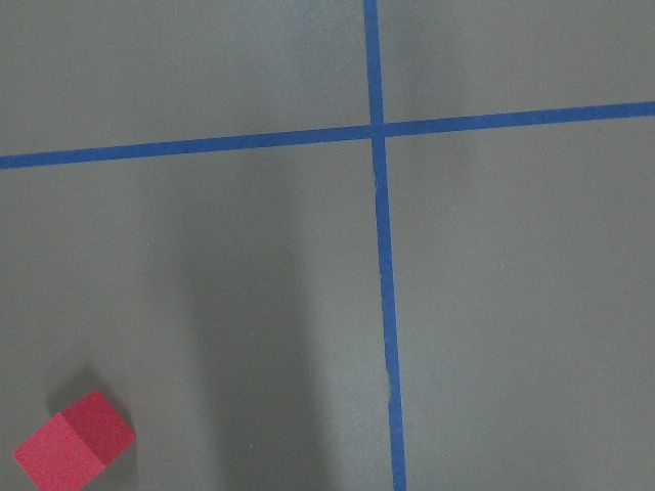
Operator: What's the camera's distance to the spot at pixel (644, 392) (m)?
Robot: I'd say 0.355 metres.
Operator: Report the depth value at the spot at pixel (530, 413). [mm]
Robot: Around 361 millimetres.
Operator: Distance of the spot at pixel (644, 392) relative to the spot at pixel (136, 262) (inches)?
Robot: The distance is about 15.8 inches.
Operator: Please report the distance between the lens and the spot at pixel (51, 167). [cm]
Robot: 37.3 centimetres.
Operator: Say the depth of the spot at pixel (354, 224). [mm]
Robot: The depth is 362 millimetres.
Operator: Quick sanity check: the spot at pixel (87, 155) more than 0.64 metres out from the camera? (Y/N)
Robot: N
